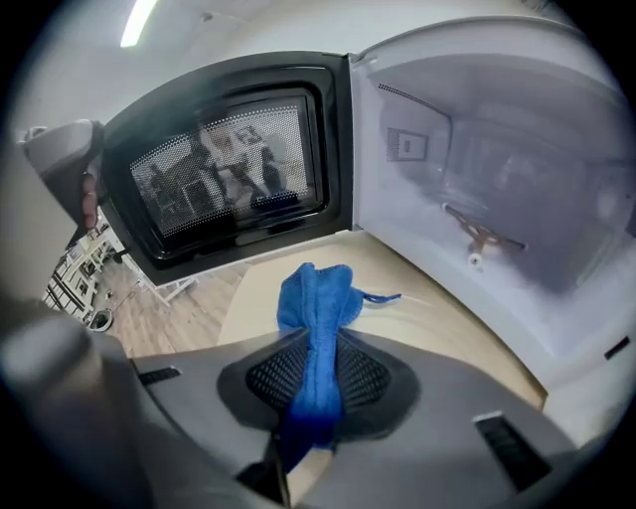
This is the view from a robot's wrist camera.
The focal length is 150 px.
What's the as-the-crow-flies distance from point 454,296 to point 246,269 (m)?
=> around 0.278 metres
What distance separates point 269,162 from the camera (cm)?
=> around 15.9 centimetres
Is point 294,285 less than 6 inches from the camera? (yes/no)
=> yes
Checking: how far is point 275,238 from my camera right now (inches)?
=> around 8.1 inches
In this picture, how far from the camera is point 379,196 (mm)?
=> around 207 millimetres
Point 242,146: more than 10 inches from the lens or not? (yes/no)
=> no
